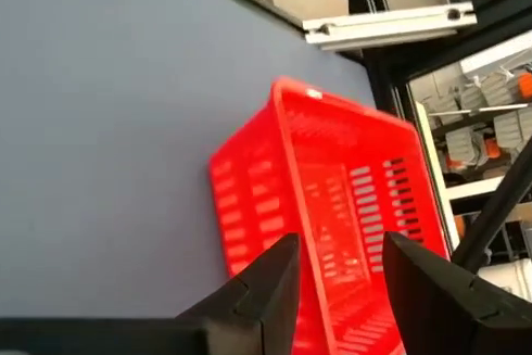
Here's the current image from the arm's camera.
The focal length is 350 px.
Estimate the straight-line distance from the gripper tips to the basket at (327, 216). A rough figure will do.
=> 11 centimetres.
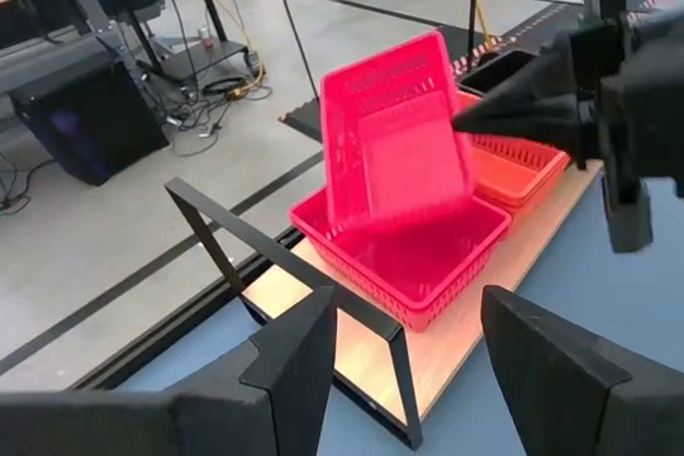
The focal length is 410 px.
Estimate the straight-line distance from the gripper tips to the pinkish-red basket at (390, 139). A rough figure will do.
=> 30 centimetres.
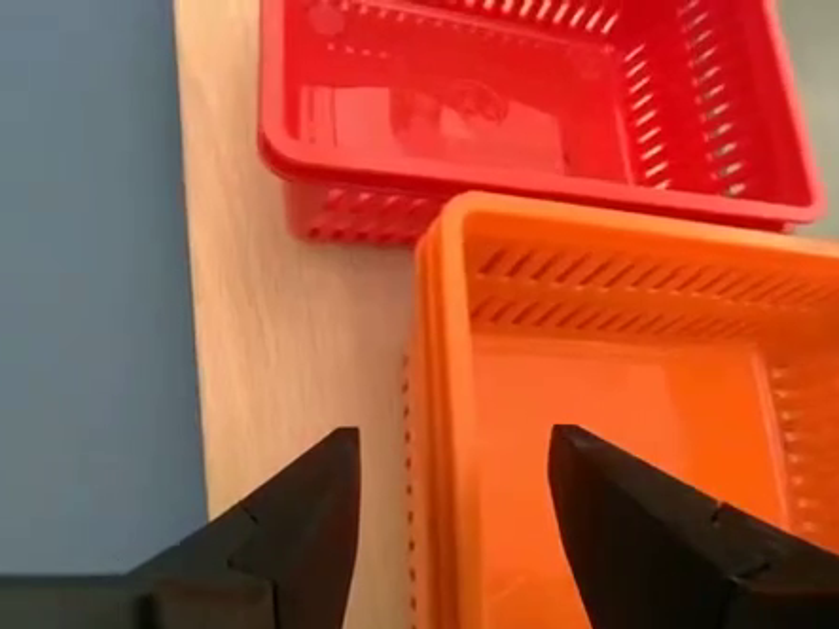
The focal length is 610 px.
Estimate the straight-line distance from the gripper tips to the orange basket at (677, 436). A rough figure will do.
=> 12 centimetres.
